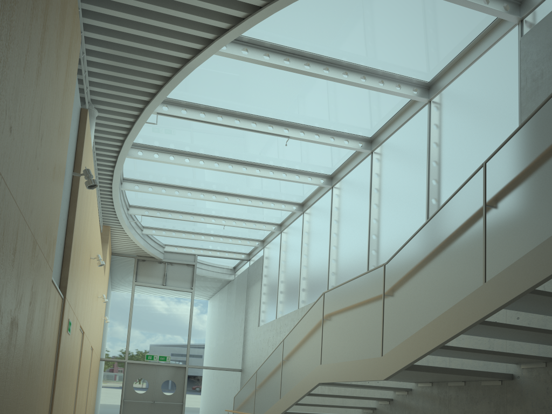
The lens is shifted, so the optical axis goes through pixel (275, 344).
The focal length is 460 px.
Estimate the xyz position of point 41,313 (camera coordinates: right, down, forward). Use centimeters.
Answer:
(-171, -22, 334)

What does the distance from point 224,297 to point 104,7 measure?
11.5 m

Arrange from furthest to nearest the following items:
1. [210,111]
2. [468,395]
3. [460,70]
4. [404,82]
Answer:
[210,111]
[404,82]
[460,70]
[468,395]

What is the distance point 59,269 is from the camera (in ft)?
14.9

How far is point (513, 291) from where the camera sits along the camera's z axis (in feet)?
10.5

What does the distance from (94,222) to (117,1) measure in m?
3.00

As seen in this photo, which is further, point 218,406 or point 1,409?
point 218,406

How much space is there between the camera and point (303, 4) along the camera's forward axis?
5513 mm

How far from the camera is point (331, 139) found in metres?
8.68

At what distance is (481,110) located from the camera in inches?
236

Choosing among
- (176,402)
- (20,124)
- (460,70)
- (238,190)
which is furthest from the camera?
(176,402)

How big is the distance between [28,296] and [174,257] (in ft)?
44.0

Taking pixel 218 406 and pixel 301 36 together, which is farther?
pixel 218 406

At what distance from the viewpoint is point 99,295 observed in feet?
34.7

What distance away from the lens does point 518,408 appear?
16.3ft

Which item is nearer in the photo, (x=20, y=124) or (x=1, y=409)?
(x=20, y=124)

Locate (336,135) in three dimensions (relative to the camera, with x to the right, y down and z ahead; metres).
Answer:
(1.12, -3.87, 8.47)

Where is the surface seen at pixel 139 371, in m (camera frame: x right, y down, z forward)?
(-4.50, 0.90, 15.16)

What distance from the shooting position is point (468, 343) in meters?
5.77

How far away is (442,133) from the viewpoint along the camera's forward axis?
672cm

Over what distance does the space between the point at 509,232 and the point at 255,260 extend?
43.0ft

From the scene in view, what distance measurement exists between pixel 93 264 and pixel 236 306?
28.7 feet

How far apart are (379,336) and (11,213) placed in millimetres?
3593
